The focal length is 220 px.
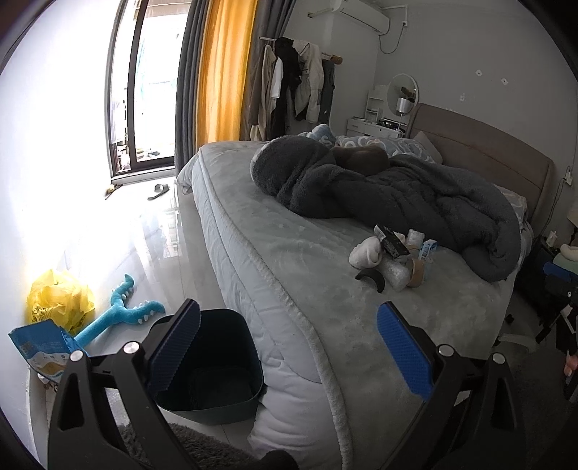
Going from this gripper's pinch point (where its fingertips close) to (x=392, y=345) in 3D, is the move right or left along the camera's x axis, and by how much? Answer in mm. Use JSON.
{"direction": "right", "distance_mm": 51}

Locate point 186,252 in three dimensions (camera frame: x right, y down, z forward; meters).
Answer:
(-0.502, 0.065, 1.032)

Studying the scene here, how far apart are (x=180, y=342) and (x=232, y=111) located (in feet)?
6.851

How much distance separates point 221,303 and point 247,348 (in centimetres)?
37.5

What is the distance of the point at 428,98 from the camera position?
1.653 meters

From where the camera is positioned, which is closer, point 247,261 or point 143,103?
point 247,261

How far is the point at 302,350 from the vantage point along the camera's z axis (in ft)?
0.837

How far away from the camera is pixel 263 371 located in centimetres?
33.9

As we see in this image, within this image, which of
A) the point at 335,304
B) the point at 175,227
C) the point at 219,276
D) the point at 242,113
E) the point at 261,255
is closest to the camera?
the point at 335,304

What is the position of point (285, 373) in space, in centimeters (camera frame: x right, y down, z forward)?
(-0.3, 18.3, 26.5)

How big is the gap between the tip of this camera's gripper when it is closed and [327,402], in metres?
0.172

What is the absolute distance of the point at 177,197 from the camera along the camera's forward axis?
152.1cm

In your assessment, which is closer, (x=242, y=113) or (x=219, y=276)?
(x=219, y=276)

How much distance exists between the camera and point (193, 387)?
49.0 centimetres

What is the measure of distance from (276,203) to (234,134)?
1.631 metres

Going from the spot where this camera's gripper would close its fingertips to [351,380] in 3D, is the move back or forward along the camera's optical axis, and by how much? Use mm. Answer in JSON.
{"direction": "forward", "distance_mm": 78}

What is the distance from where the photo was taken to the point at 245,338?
1.491ft

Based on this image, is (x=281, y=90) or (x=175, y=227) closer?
(x=175, y=227)

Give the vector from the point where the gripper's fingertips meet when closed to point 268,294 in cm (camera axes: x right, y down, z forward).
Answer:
(-2.9, 5.0, 20.6)

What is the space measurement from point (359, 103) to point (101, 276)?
9.854 feet

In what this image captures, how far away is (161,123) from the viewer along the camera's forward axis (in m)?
1.769

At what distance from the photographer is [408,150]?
1436mm

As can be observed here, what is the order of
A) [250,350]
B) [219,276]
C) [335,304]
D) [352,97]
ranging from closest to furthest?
1. [335,304]
2. [250,350]
3. [219,276]
4. [352,97]

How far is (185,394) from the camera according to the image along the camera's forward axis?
0.443m

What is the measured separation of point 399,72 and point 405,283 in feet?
9.113

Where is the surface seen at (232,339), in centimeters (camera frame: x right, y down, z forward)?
(-13.6, 24.5, 49.6)

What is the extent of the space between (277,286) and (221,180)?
1.600ft
